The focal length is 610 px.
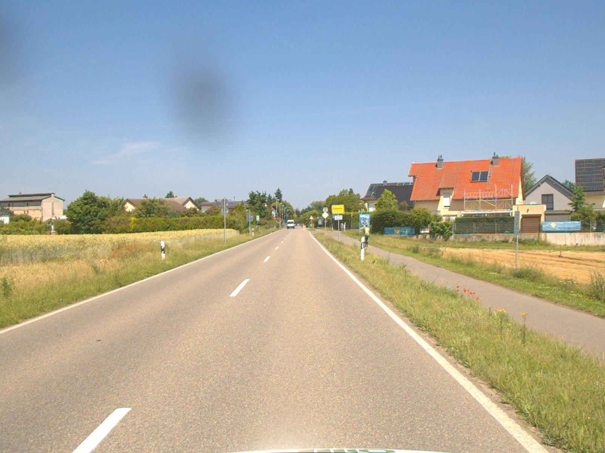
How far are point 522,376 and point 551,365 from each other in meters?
0.40

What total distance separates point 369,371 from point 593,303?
998 cm

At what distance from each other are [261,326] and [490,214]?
66709 mm

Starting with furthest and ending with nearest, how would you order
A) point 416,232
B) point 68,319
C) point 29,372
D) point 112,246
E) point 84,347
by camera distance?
point 416,232 → point 112,246 → point 68,319 → point 84,347 → point 29,372

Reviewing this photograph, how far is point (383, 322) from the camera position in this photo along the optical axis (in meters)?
9.38

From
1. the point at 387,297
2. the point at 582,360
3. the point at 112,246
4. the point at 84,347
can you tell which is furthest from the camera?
the point at 112,246

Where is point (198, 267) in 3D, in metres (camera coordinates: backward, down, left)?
(-22.45, 1.42, 3.81)

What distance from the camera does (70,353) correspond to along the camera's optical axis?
291 inches

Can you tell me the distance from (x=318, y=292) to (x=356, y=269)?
6.10 m

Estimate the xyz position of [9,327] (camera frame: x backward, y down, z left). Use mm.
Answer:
(-9876, 1537, 4690)

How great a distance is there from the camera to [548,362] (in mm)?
6092

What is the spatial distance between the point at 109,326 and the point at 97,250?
1929 centimetres

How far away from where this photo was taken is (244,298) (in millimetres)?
12529

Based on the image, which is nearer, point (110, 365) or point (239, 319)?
point (110, 365)

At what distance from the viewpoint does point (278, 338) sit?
8064 mm

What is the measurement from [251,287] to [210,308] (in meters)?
3.65

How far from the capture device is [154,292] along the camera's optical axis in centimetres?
1420

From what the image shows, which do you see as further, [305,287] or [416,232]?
[416,232]

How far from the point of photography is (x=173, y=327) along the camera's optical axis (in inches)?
363

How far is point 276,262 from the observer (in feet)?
78.1

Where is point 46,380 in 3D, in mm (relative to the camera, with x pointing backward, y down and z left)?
(-6097, 1454, 2531)

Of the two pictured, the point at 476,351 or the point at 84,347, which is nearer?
the point at 476,351

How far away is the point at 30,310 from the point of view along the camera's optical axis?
11.0 m
